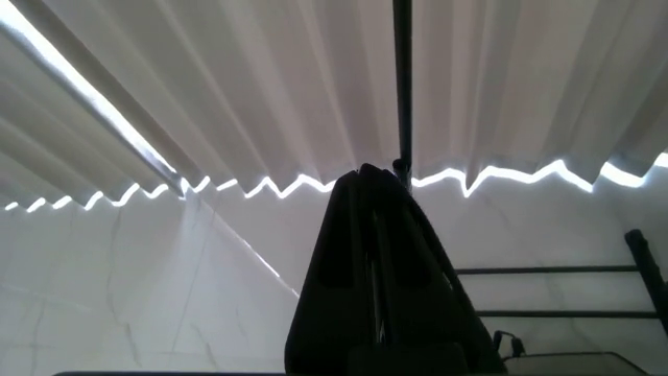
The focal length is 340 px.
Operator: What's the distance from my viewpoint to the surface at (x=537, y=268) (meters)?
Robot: Maybe 1.120 meters.
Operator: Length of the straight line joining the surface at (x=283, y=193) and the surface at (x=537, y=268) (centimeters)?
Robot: My estimate is 99.1 centimeters.
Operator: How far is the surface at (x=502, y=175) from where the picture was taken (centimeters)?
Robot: The surface at (x=502, y=175) sits about 131.4 centimeters away.
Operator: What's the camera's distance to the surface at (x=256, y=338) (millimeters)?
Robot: I'd estimate 1178 millimeters.
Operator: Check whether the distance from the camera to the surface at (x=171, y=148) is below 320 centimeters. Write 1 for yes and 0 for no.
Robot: 1
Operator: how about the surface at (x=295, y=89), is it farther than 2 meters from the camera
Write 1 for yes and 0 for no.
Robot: 0
